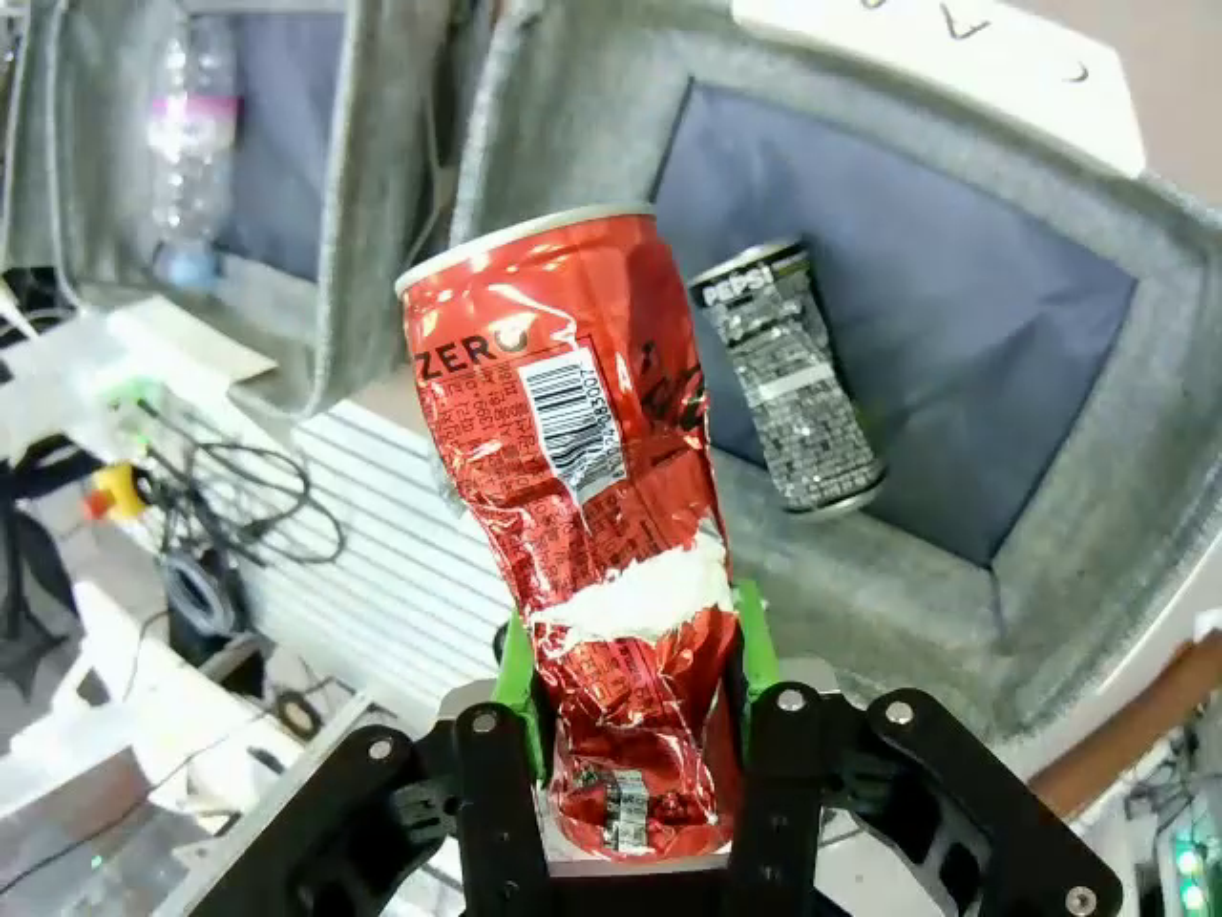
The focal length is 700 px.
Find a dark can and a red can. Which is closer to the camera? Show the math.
Dark can: at (757, 300), depth ≈ 25.2 cm
Red can: at (548, 325), depth ≈ 10.2 cm
Depths: 10.2 < 25.2
Closer to the camera: red can
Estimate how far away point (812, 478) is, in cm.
27.4
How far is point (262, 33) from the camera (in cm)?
32.1
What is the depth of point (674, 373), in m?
0.11
